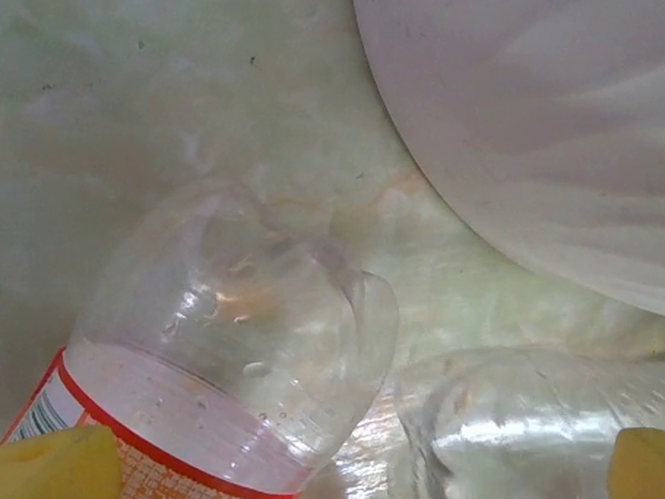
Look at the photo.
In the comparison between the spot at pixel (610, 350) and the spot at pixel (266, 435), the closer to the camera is the spot at pixel (266, 435).
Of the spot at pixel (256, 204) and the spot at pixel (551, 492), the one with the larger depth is the spot at pixel (551, 492).
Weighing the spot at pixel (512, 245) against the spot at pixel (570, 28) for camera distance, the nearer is the spot at pixel (570, 28).
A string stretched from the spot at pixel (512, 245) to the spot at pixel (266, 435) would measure 88 mm.
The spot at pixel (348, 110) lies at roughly 164 mm from the camera.
